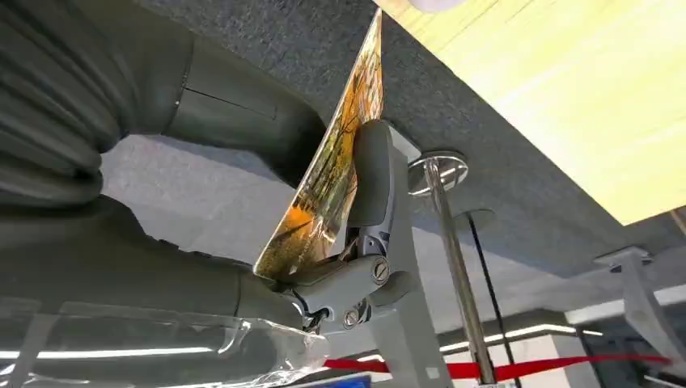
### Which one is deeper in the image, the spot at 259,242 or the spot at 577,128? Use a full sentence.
In this photo, of the spot at 577,128 and the spot at 259,242, the more distant one is the spot at 259,242.

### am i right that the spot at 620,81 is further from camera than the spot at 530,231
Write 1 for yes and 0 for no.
0

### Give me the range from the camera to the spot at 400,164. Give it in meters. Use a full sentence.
Relative to the camera, the spot at 400,164 sits at a depth of 1.43 m.

